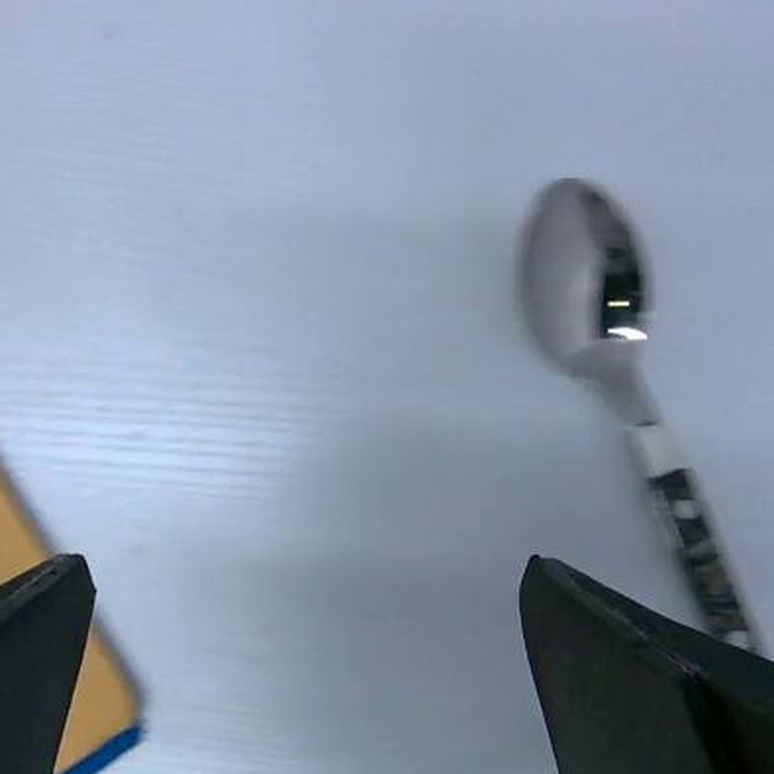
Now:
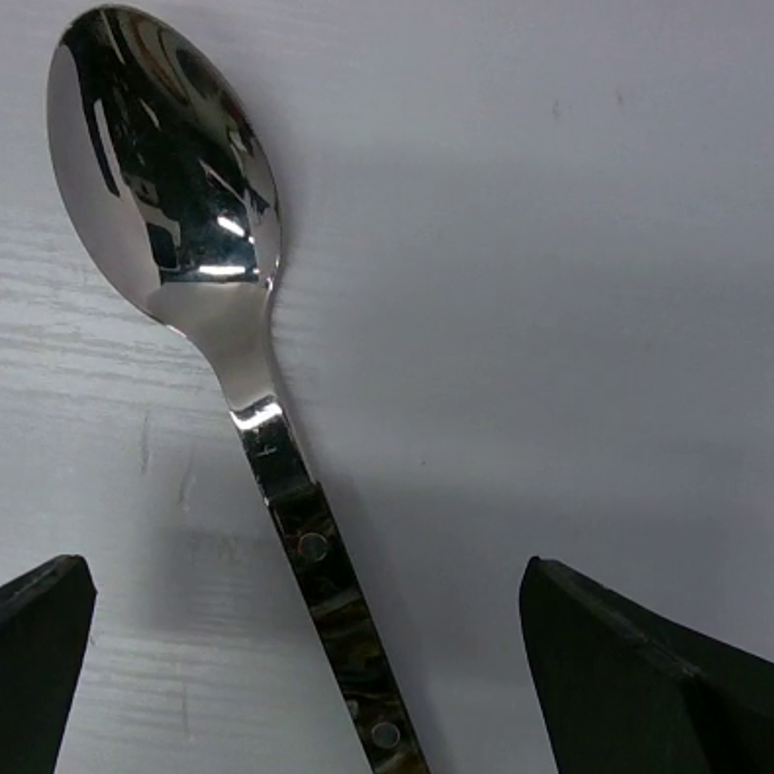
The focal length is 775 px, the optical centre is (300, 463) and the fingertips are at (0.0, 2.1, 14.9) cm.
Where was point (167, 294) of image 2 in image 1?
[586, 347]
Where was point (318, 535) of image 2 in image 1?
[691, 502]
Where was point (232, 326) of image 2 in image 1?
[620, 364]
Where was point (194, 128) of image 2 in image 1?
[612, 247]
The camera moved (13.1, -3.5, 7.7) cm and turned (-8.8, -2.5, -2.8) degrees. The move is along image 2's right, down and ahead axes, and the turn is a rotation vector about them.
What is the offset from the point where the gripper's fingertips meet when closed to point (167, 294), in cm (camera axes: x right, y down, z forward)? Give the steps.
Match in image 1: (586, 347)
Lens distortion: small
Corrected for the turn = (586, 347) rotated by (8.8, 2.5, 2.8) degrees = (645, 234)
Disparity in x = 645 − 167 = 478 px
Pixels from centre = 645 − 300 = 345 px
Depth = (focal length × move right − pixels from centre × move ahead) / disparity = (775 × 13.1 − 345 × 7.7) / 478 = (10152.5 − 2656.5) / 478 = 7496 / 478 = 15.7 cm
Right of the camera = (x − centre x) × depth / focal length = (167 − 300) × 15.7 / 775 = -2.7 cm
Down from the camera = (y − centre y) × depth / focal length = (294 − 463) × 15.7 / 775 = -3.4 cm
Offset = (right, down, depth) − fingertips = (-2.7, -3.4, 15.7) − (0.0, 2.1, 14.9) = (-2.7, -5.5, 0.8) cm
If I closed now, would that point be between the fingertips? no
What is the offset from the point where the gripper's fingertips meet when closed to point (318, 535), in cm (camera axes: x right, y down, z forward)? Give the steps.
Match in image 1: (691, 502)
Lens distortion: small
Corrected for the turn = (691, 502) rotated by (8.8, 2.5, 2.8) degrees = (736, 403)
Disparity in x = 736 − 318 = 418 px
Pixels from centre = 736 − 300 = 436 px
Depth = (focal length × move right − pixels from centre × move ahead) / disparity = (775 × 13.1 − 436 × 7.7) / 418 = (10152.5 − 3357.2) / 418 = 6795.3 / 418 = 16.3 cm
Right of the camera = (x − centre x) × depth / focal length = (318 − 300) × 16.3 / 775 = 0.4 cm
Down from the camera = (y − centre y) × depth / focal length = (535 − 463) × 16.3 / 775 = 1.5 cm
Offset = (right, down, depth) − fingertips = (0.4, 1.5, 16.3) − (0.0, 2.1, 14.9) = (0.4, -0.6, 1.4) cm
If I closed now, would that point be between the fingertips? maybe
